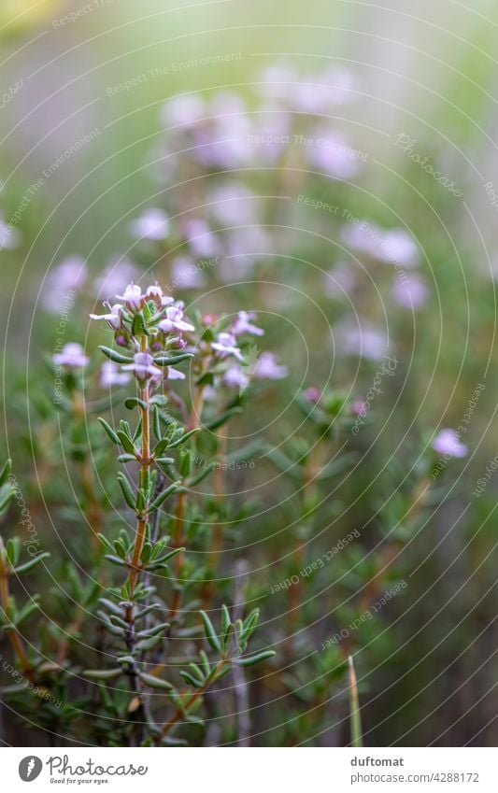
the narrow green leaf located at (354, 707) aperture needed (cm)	0.2
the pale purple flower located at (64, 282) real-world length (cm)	1.8
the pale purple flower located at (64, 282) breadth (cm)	0.9
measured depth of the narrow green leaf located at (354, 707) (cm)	26.3
